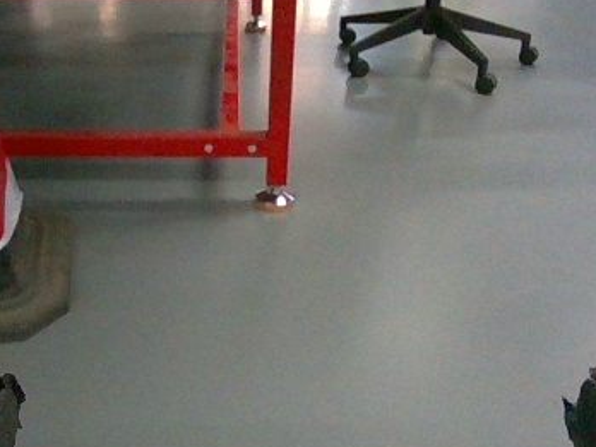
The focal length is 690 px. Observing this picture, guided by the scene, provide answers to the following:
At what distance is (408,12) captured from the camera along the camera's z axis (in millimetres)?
2297

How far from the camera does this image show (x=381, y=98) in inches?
78.23

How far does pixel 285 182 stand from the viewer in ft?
4.488

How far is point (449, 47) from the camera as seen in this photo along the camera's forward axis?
97.58 inches

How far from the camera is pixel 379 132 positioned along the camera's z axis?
1.761 m

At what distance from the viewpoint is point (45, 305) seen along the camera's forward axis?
1016 mm

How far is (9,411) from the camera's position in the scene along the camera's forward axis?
0.098 meters

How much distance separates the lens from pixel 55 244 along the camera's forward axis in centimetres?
115.8

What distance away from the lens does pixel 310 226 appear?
132.3 centimetres
